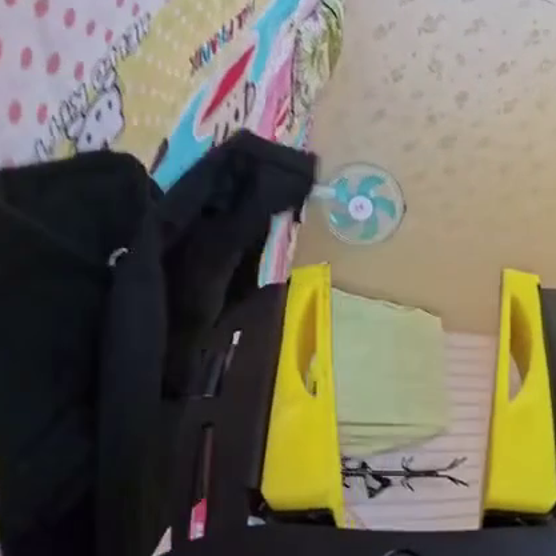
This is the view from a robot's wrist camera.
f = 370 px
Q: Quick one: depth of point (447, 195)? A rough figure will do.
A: About 1.6 meters.
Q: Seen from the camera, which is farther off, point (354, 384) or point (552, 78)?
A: Point (354, 384).
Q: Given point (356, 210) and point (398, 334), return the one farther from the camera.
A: Point (398, 334).
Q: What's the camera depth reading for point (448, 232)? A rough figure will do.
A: About 1.8 meters.
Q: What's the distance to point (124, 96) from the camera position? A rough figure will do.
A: About 0.3 meters.
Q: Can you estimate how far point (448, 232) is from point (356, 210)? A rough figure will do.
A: About 0.7 meters.
